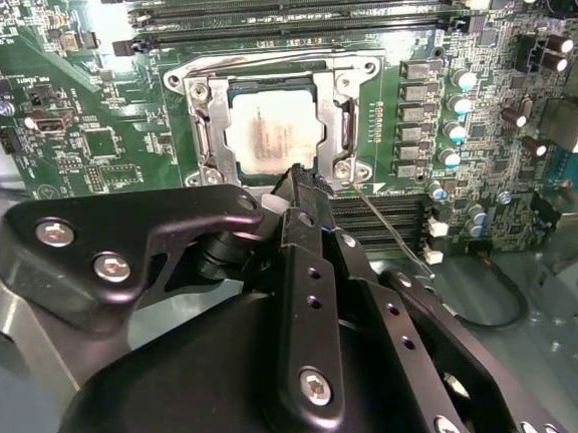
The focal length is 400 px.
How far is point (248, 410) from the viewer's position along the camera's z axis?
6.1cm

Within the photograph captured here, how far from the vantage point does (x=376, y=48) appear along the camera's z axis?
0.605 feet

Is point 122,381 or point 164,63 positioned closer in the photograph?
point 122,381

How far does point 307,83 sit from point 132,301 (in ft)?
0.49

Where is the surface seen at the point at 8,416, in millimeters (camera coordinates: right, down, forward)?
(-128, 91, 175)

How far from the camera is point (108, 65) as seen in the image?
184 mm

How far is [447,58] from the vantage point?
0.19 metres

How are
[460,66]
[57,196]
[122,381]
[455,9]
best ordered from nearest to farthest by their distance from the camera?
1. [122,381]
2. [455,9]
3. [460,66]
4. [57,196]

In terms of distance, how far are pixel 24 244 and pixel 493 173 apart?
0.740ft

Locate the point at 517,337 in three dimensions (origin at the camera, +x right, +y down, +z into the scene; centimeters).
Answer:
(11.5, 6.1, 20.4)

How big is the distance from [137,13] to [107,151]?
7.4 cm

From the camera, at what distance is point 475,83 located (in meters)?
0.19

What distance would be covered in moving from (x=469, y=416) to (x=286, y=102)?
146mm

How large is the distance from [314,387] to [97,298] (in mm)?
37

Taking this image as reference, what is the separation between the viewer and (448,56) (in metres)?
0.19

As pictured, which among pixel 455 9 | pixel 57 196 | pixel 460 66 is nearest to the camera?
pixel 455 9

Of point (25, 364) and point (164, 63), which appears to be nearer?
point (25, 364)

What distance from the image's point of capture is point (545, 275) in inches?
8.27

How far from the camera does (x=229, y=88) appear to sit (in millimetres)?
188

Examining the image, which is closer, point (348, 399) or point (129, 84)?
point (348, 399)

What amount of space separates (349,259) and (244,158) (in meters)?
0.11

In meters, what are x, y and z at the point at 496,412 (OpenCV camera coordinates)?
(0.043, 0.041, 0.084)

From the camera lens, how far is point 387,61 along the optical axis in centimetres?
18.8
